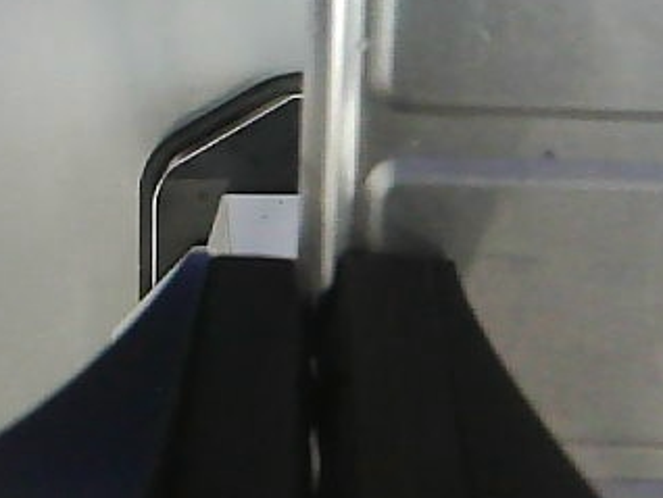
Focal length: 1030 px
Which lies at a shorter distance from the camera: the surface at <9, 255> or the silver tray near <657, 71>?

silver tray near <657, 71>

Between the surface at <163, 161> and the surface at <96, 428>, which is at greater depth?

surface at <163, 161>

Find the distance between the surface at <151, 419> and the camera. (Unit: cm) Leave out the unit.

8.8

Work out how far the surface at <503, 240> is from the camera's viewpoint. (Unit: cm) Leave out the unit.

12.8

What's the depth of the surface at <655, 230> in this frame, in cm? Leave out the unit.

12.7

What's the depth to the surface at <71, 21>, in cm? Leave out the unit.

95.9

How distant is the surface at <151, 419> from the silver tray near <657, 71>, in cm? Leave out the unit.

6.9

